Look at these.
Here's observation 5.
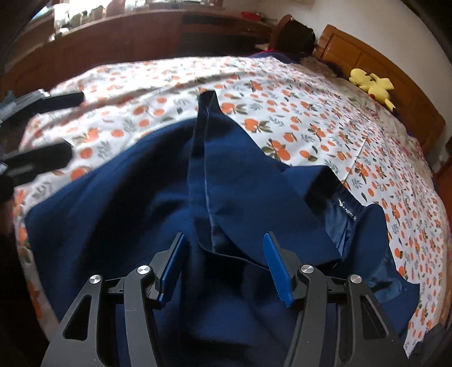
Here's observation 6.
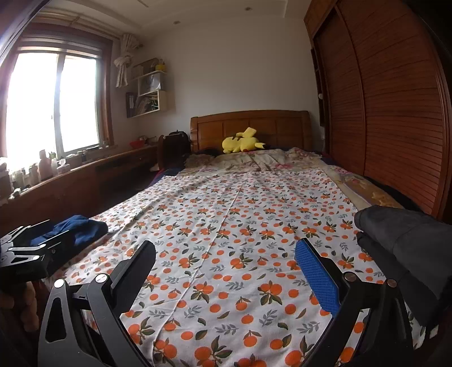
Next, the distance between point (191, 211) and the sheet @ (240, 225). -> Approx. 24.2 centimetres.
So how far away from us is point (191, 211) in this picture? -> Approx. 72.3 centimetres.
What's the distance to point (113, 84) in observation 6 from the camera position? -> Approx. 157.5 centimetres.
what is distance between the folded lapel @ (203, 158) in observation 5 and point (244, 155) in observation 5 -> Approx. 4.3 centimetres.
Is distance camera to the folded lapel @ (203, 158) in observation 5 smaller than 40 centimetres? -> Yes.
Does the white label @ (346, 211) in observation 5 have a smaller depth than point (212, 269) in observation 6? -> Yes.
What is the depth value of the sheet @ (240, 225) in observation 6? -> Approx. 58.2 centimetres.
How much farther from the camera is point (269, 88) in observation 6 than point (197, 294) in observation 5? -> 171.9 centimetres.
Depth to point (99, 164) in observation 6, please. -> Approx. 120.6 centimetres.
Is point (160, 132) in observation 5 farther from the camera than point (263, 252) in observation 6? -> No.
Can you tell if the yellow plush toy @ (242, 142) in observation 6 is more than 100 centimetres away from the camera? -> Yes.
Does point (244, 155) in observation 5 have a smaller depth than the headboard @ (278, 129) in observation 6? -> Yes.
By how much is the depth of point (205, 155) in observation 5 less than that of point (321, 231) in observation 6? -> 30.6 centimetres.
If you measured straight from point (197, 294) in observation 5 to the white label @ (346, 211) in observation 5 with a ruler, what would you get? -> Approx. 21.0 centimetres.
